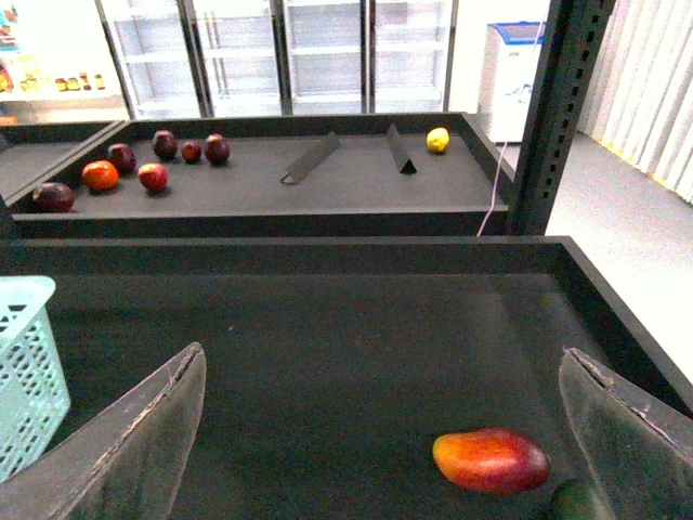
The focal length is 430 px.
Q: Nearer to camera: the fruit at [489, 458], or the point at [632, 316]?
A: the fruit at [489, 458]
